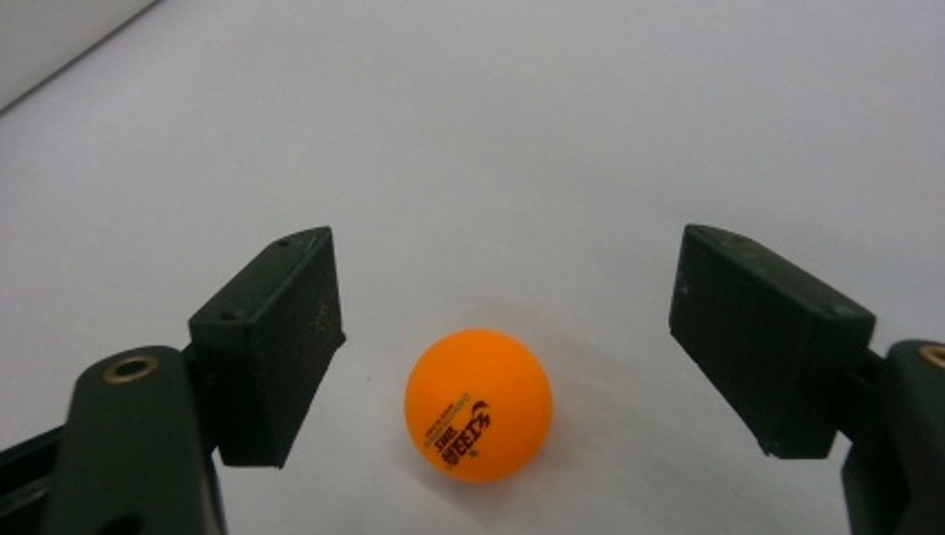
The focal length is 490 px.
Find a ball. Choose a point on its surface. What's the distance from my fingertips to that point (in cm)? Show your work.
Where the fingertips would meet: pixel (510, 295), depth ~ 11.2 cm
Ball: pixel (478, 400), depth ~ 11.4 cm
Forward = object depth - fingertip depth = 11.4 - 11.2 = 0.2 cm
Right of the fingertips ~ -0.7 cm
Down from the fingertips ~ 2.5 cm
Distance = sqrt(forward**2 + right**2 + down**2) = sqrt(0.2**2 + (-0.7)**2 + 2.5**2) = 2.6 cm
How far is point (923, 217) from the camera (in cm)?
16.0
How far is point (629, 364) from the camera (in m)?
0.151
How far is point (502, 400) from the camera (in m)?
0.115
